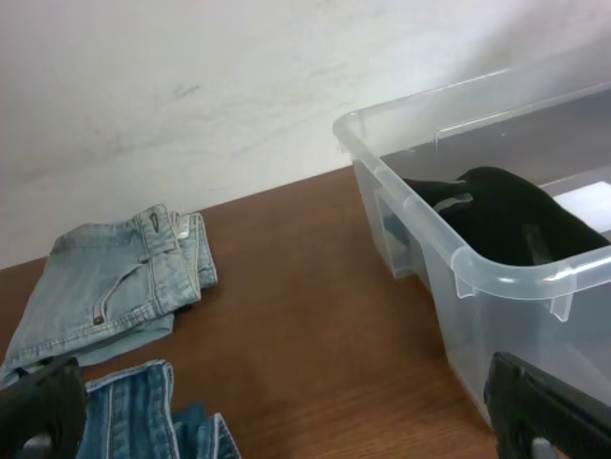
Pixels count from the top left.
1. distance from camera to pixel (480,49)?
Depth: 596 mm.
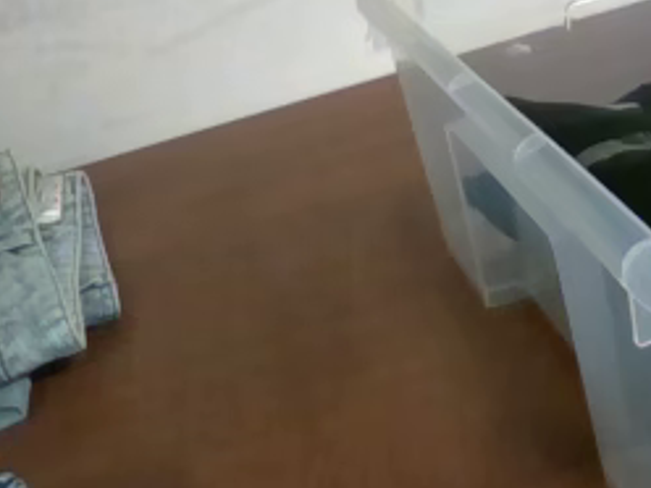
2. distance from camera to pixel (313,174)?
Depth: 533 mm.
